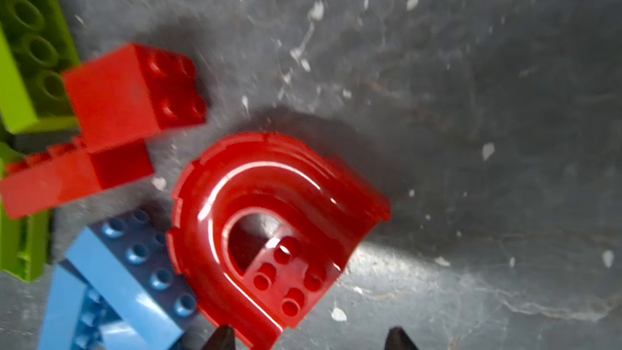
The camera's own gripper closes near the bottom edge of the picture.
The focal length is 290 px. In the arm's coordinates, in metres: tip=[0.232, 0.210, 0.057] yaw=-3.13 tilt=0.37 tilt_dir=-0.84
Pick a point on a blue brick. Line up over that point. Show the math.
Blue brick: at (117, 253)
Going straight down, the gripper lands at: (342, 268)
Gap right in the picture ≈ -0.100 m
Gap up in the picture ≈ 0.008 m
Picture right, in the arm's axes = (cos(yaw), sin(yaw)) = (cos(-3.13), sin(-3.13)) = (-1.000, -0.012)
Picture up, in the arm's axes = (-sin(yaw), cos(yaw)) = (0.012, -1.000)
Move = gap right × picture right + gap up × picture up = -0.100 × (-1.000, -0.012) + 0.008 × (0.012, -1.000) = (0.100, -0.007) m
New position = tip + move = (0.232, 0.210) + (0.100, -0.007) = (0.332, 0.203) m
Length of the move = √(0.100² + (-0.007)²) = 0.100 m
Lined up before moving (within 0.02 m)? 0.100 ≥ 0.02, so no
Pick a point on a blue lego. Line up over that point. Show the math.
Blue lego: at (77, 307)
Going straight down, the gripper lands at: (342, 268)
Gap right in the picture ≈ -0.127 m
Gap up in the picture ≈ -0.022 m
Picture right, in the arm's axes = (cos(yaw), sin(yaw)) = (cos(-3.13), sin(-3.13)) = (-1.000, -0.012)
Picture up, in the arm's axes = (-sin(yaw), cos(yaw)) = (0.012, -1.000)
Move = gap right × picture right + gap up × picture up = -0.127 × (-1.000, -0.012) + (-0.022) × (0.012, -1.000) = (0.127, 0.024) m
New position = tip + move = (0.232, 0.210) + (0.127, 0.024) = (0.359, 0.234) m
Length of the move = √(0.127² + 0.024²) = 0.129 m
Lined up before moving (within 0.02 m)? 0.129 ≥ 0.02, so no
